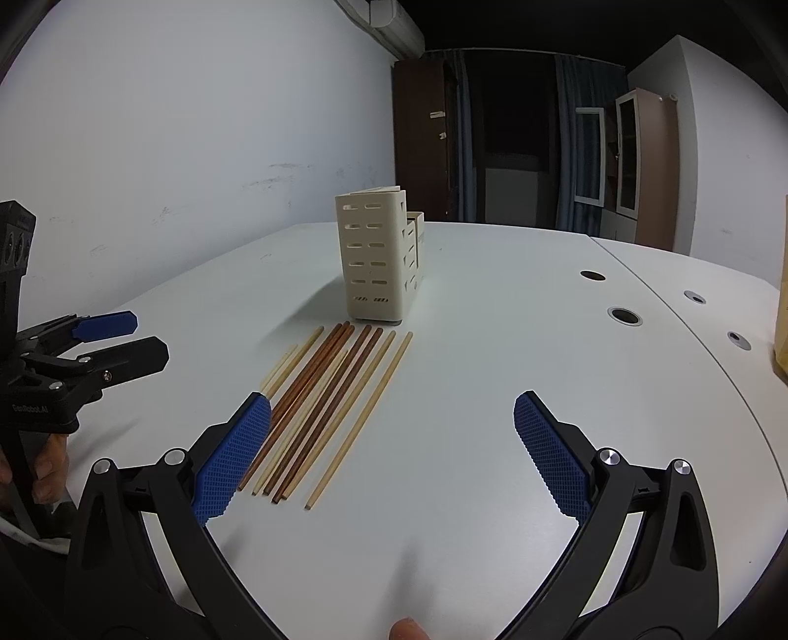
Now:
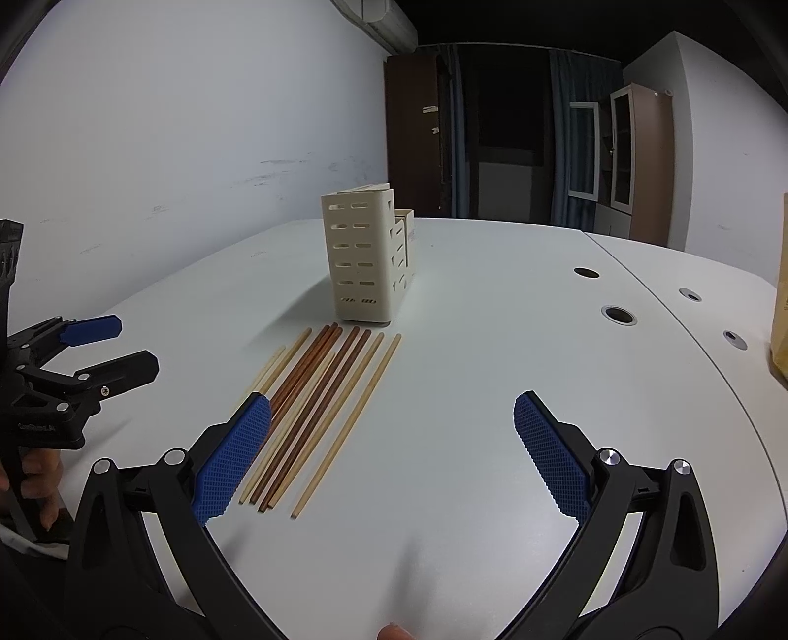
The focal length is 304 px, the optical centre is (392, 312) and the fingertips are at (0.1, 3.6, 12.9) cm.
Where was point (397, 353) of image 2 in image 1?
[408, 351]
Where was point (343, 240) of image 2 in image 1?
[356, 239]
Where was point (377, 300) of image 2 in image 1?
[389, 299]
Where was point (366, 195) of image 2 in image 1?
[379, 196]
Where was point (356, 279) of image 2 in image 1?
[368, 278]
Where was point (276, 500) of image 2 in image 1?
[290, 492]
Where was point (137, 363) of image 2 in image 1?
[144, 348]
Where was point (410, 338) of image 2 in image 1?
[420, 337]
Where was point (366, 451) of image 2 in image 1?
[379, 445]
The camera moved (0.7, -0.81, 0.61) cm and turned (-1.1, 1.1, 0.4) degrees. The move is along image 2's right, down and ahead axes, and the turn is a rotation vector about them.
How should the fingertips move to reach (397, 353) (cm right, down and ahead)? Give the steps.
In image 1: (408, 351)
Lens distortion: small
Without the rotation = (408, 351) rotated by (1.1, -1.1, -0.4) degrees = (402, 345)
Disparity in y = 345 − 353 = -8 px, too small to triangulate
Depth by eye ≈ 33.1 cm
Right of the camera = (x − centre x) × depth ÷ focal length = (397 − 392) × 33.1 ÷ 304 = 0.5 cm
Down from the camera = (y − centre y) × depth ÷ focal length = (353 − 312) × 33.1 ÷ 304 = 4.5 cm
From the fingertips = (right, down, depth) − fingertips = (0.5, 4.5, 33.1) − (0.1, 3.6, 12.9) = (0.4, 0.9, 20.2) cm
Is that point where the fingertips would close? no
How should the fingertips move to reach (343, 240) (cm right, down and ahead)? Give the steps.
In image 1: (356, 239)
Lens distortion: small
Without the rotation = (356, 239) rotated by (1.1, -1.1, -0.4) degrees = (349, 233)
Disparity in y = 233 − 240 = -7 px, too small to triangulate
Depth by eye ≈ 35.7 cm
Right of the camera ≈ -6.0 cm
Down from the camera ≈ -8.7 cm
From the fingertips = (right, down, depth) − fingertips = (-6.0, -8.7, 35.7) − (0.1, 3.6, 12.9) = (-6.1, -12.3, 22.8) cm
Is that point where the fingertips would close? no
